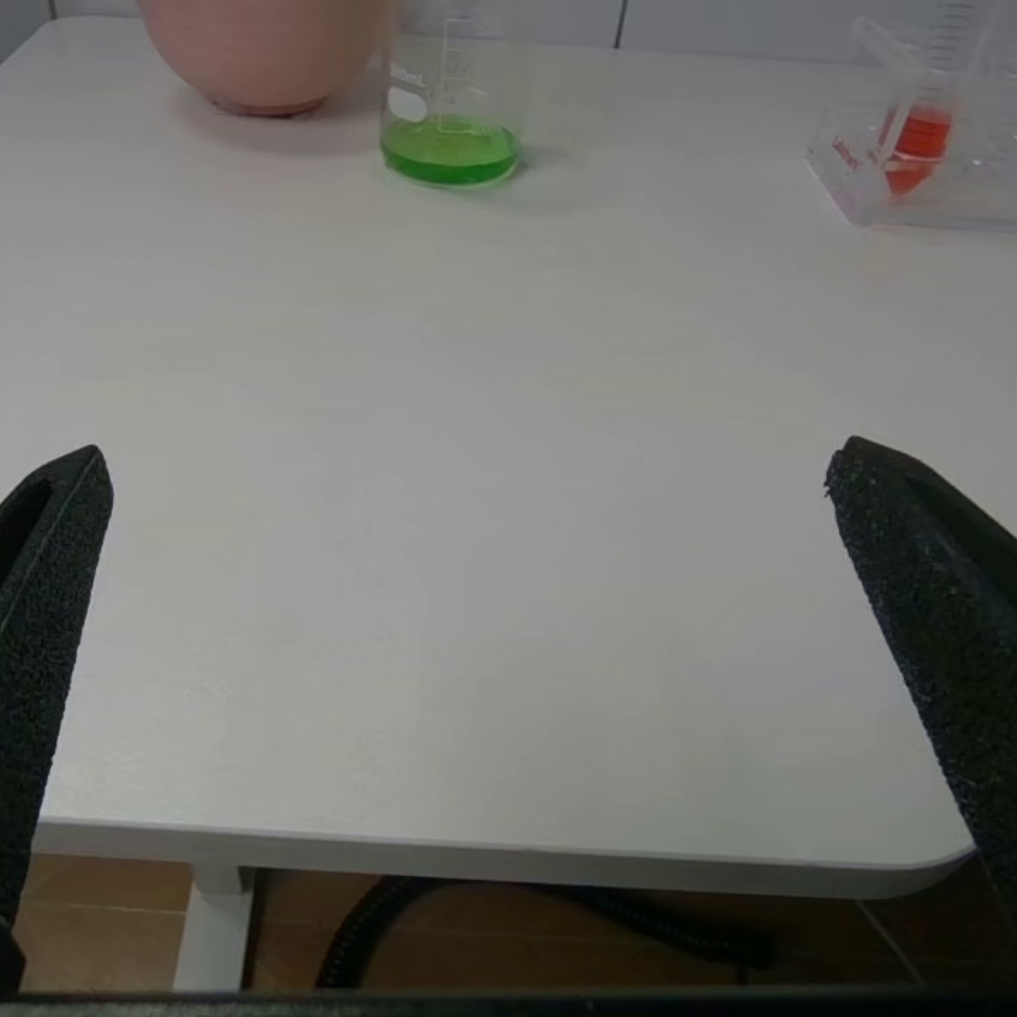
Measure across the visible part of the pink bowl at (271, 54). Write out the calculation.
True size ≈ 11.3 cm
Edge pixels: (163, 57), (369, 57)
Size in pixels = 369 − 163 = 206 px
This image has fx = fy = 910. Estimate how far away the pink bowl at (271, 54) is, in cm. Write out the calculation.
Distance from the camera = focal length × true size / size in pixels = 910 × 11.3 / 206 = 49.9 cm
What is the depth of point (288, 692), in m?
0.247
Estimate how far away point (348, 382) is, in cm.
34.7
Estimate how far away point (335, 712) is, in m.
0.244
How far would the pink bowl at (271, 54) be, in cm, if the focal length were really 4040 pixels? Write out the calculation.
Distance from the camera = focal length × true size / size in pixels = 4040 × 11.3 / 206 = 221.6 cm
